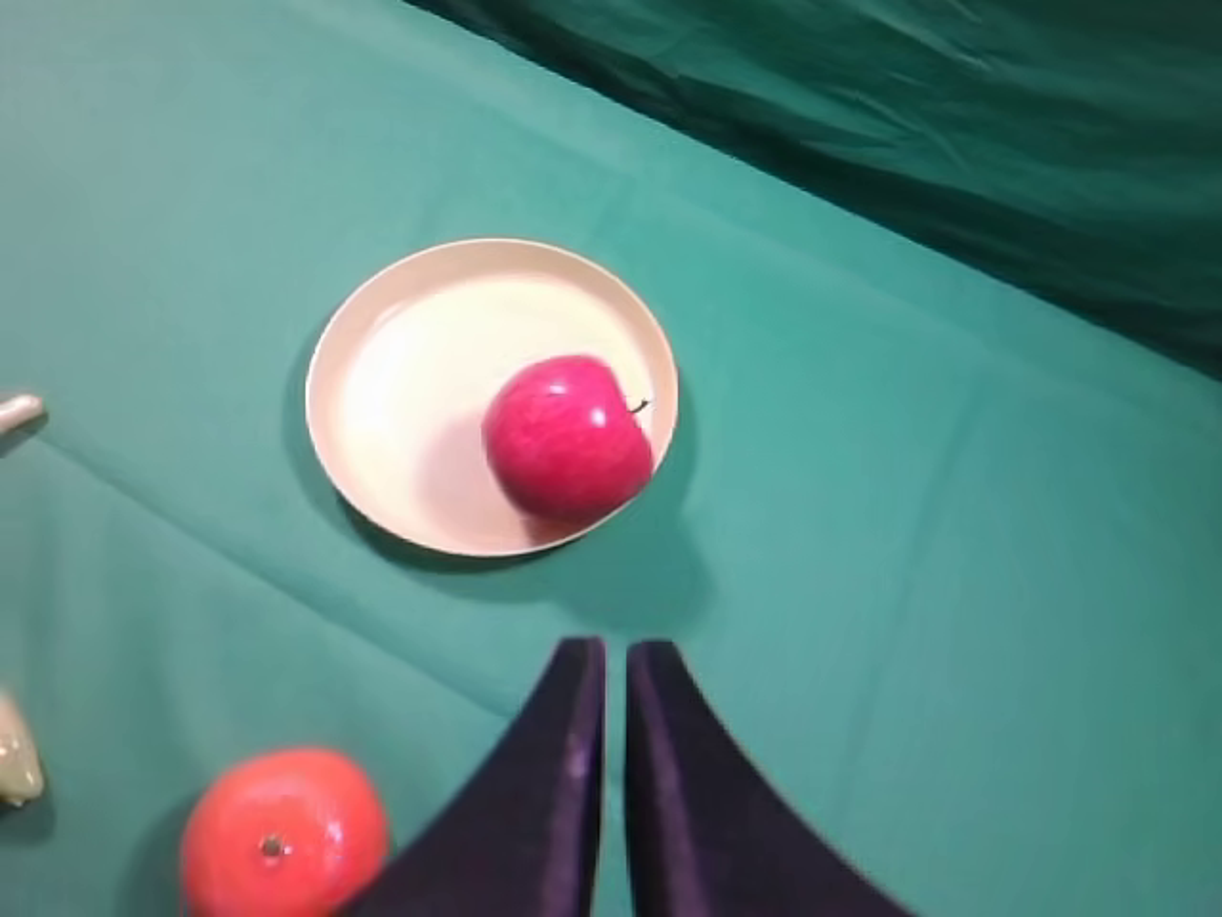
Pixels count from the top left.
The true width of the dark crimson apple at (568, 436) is 7 cm.
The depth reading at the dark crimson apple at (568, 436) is 40 cm.
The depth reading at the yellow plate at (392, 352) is 50 cm.
